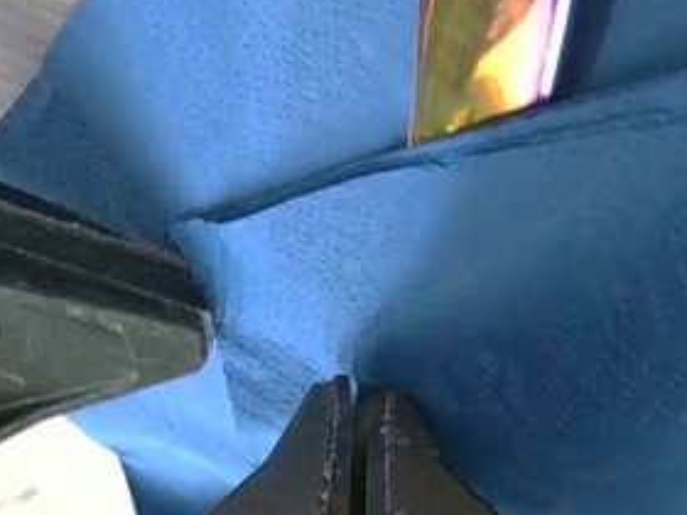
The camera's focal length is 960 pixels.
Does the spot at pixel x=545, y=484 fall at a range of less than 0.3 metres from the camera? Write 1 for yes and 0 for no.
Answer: 1
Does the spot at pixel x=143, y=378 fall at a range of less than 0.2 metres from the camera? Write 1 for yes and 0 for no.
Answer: 1
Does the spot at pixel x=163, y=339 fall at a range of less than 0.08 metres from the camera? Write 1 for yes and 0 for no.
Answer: 0
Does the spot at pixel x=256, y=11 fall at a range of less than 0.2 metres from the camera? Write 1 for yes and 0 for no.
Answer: 1
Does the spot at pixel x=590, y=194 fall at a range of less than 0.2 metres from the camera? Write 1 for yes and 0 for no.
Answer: 1
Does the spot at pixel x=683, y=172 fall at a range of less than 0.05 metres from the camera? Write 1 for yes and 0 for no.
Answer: 0
